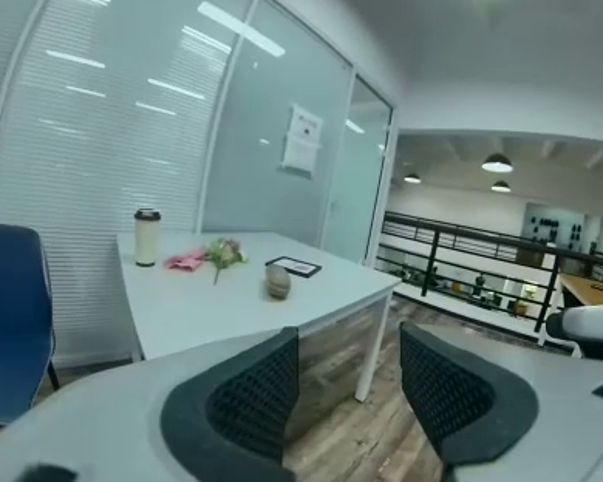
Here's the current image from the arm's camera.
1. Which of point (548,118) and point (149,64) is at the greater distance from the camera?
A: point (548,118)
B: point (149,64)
A
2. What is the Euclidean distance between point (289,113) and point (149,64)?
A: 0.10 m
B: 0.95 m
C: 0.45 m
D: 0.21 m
B
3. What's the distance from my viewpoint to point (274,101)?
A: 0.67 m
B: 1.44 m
B
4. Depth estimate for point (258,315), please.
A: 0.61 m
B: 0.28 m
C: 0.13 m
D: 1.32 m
A
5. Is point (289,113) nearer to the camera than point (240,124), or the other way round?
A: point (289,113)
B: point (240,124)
B
